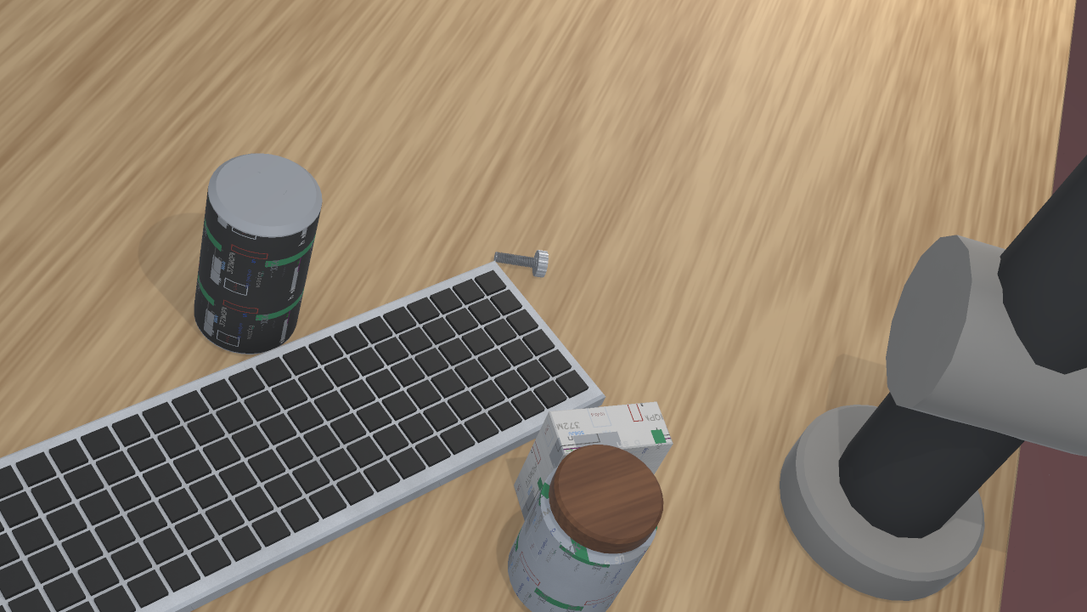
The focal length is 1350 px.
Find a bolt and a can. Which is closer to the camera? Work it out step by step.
Bolt: pixel (525, 261), depth: about 96.2 cm
Can: pixel (256, 252), depth: about 78.3 cm
Compare the depths: 78.3 < 96.2
Answer: can
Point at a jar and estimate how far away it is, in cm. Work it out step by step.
Location: (585, 531)
Edge pixels: (532, 506), (639, 562)
Size in pixels = sqrt((639 - 532)^2 + (562 - 506)^2) = 121 px
Actual size: about 6.7 cm
Distance from the camera = focal length * actual size / size in pixels = 1350 * 6.7 / 121 = 74.8 cm
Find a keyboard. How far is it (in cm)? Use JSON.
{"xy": [279, 451], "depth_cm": 80.5}
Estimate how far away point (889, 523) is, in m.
0.859
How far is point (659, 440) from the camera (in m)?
0.800
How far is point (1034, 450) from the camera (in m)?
2.259
